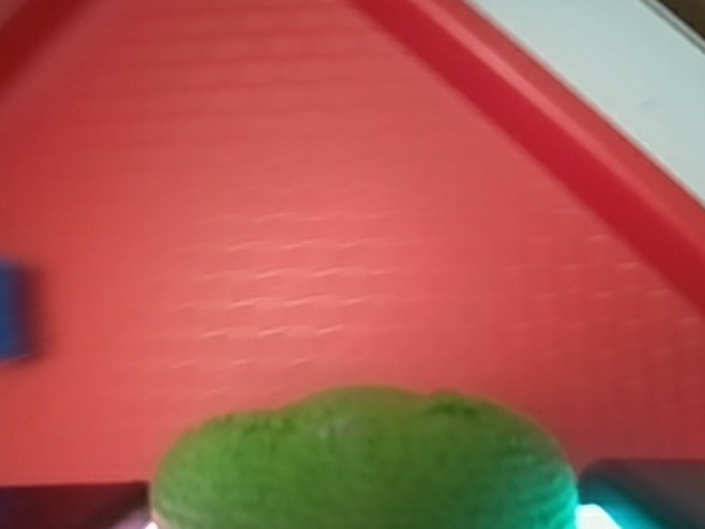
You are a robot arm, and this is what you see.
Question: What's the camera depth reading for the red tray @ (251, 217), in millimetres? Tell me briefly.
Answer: Maybe 180 mm.

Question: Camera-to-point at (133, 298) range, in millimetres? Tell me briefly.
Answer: 178 mm or so.

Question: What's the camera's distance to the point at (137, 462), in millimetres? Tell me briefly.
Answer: It's roughly 172 mm from the lens.

